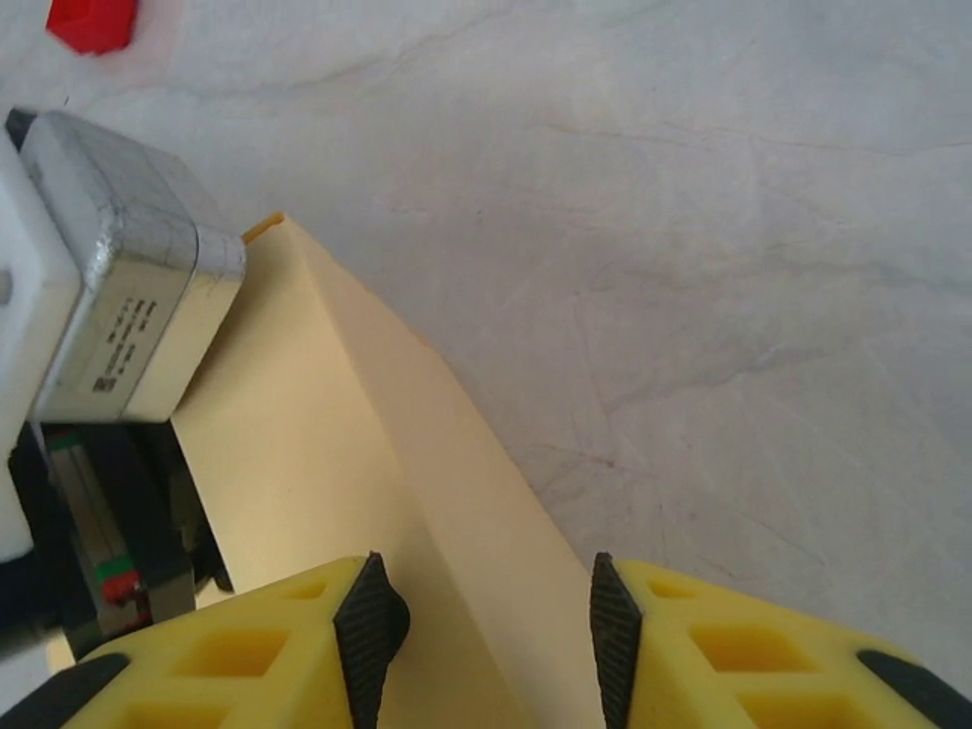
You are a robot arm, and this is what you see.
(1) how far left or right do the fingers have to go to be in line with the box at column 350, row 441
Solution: 2.6cm left
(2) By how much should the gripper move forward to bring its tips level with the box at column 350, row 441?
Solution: 2.6cm
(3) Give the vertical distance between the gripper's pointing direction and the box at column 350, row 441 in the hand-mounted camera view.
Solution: 1.1cm up
